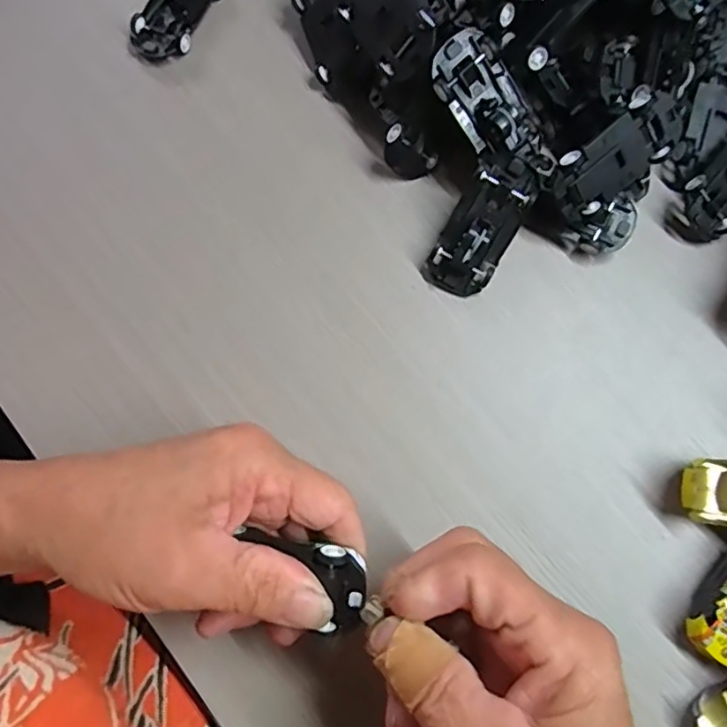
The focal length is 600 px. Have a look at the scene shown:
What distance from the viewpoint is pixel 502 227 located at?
276mm

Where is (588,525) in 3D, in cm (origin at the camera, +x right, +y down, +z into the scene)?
(9.8, 7.1, 26.2)

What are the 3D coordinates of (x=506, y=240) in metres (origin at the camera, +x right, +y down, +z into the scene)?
(0.066, -0.057, 0.278)

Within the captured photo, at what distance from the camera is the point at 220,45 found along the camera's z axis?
31.4 cm

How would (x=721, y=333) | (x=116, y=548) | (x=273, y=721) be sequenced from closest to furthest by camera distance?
(x=116, y=548)
(x=273, y=721)
(x=721, y=333)

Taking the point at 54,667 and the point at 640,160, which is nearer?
the point at 54,667

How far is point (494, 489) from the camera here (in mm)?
266

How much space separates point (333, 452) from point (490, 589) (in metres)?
0.112

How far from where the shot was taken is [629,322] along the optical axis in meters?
0.282

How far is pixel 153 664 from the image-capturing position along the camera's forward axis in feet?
0.863

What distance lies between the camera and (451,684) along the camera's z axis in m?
0.179

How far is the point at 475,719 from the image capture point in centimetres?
17.0

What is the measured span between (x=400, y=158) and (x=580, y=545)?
0.195m

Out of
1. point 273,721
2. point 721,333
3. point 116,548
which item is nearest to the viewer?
point 116,548

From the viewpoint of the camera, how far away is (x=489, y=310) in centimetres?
28.3

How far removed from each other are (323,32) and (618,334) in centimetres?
20.6

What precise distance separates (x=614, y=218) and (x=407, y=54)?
12.1cm

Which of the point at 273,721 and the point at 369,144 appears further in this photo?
the point at 369,144

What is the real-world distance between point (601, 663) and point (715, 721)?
124 millimetres

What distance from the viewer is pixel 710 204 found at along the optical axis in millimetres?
281

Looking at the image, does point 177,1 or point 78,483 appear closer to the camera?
point 78,483

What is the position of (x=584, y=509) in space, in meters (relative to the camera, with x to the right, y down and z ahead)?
(0.097, 0.064, 0.263)

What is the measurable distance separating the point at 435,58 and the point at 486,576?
20.6 cm
